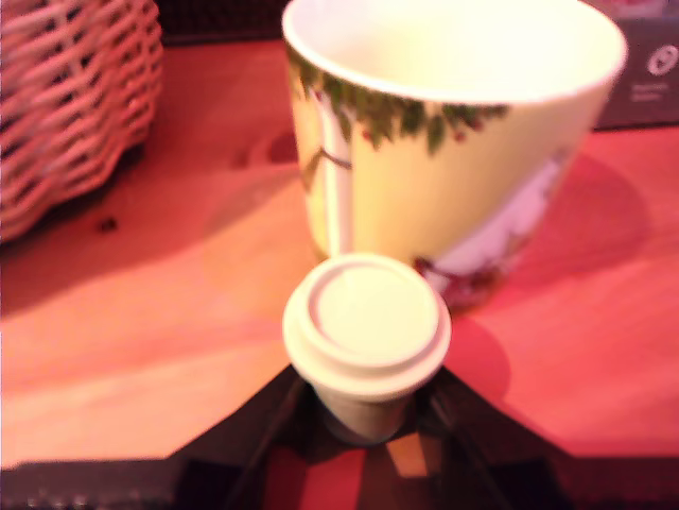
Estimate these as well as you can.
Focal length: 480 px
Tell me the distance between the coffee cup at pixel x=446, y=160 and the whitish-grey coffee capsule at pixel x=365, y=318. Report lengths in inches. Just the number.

1.5

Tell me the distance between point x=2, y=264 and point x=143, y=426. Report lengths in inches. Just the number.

3.4

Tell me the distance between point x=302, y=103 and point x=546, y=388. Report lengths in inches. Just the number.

4.0

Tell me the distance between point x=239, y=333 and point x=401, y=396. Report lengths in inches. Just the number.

2.5

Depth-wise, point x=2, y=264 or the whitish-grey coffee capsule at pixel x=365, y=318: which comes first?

whitish-grey coffee capsule at pixel x=365, y=318

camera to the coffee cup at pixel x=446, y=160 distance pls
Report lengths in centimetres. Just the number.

10.1

